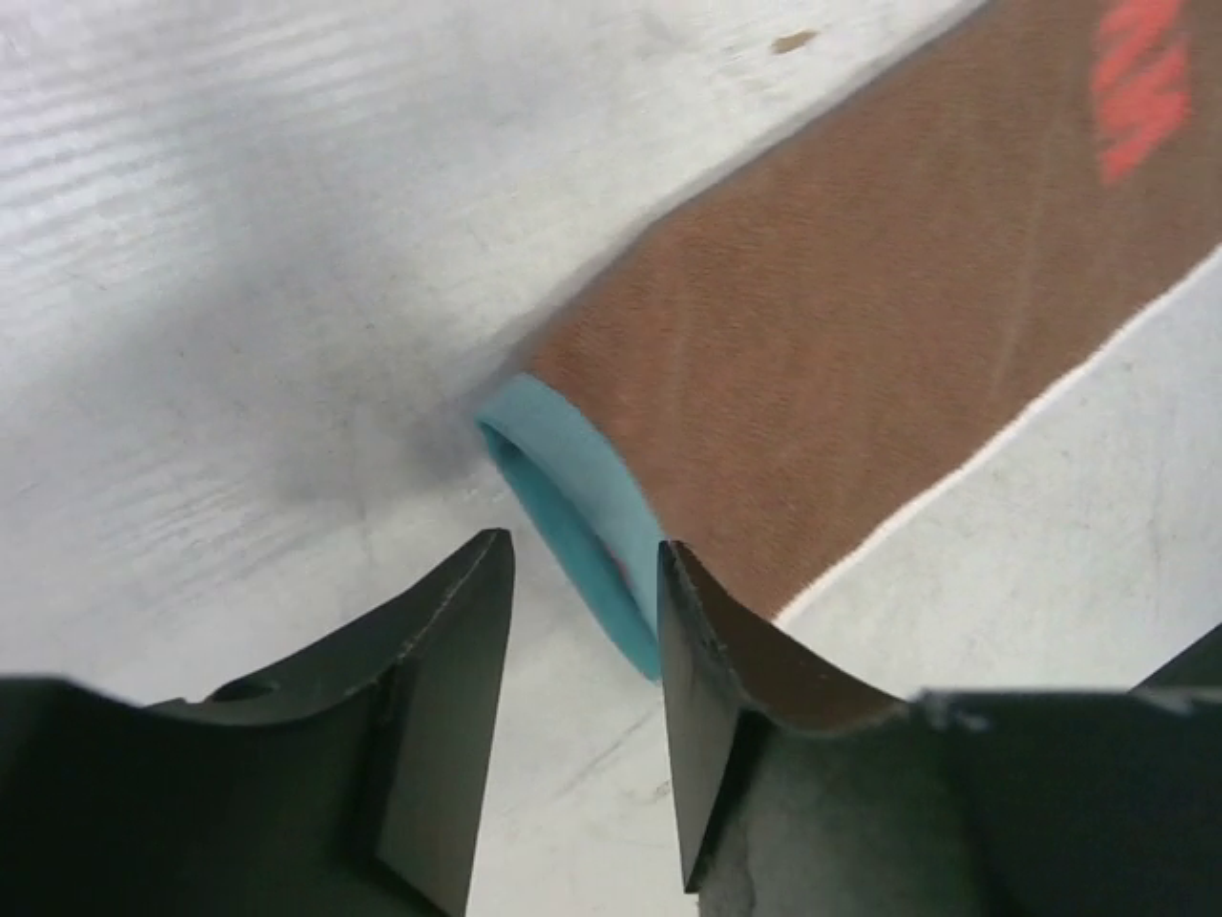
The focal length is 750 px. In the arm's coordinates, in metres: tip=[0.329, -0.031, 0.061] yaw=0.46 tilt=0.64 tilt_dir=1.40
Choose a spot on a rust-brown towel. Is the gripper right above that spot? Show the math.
Rust-brown towel: at (816, 339)
Where the gripper would land: (528, 488)
Error right in the image ≈ 0.089 m
Error up in the image ≈ 0.026 m
Image right, in the arm's axes = (cos(yaw), sin(yaw)) = (cos(0.46), sin(0.46)) = (0.896, 0.444)
Image up, in the arm's axes = (-sin(yaw), cos(yaw)) = (-0.444, 0.896)
Move = error right × image right + error up × image up = 0.089 × (0.896, 0.444) + 0.026 × (-0.444, 0.896) = (0.068, 0.063) m
New position = tip + move = (0.329, -0.031) + (0.068, 0.063) = (0.397, 0.032) m
Distance to move = √(0.068² + 0.063²) = 0.093 m
Lined up (within 0.02 m)? 0.093 ≥ 0.02, so no
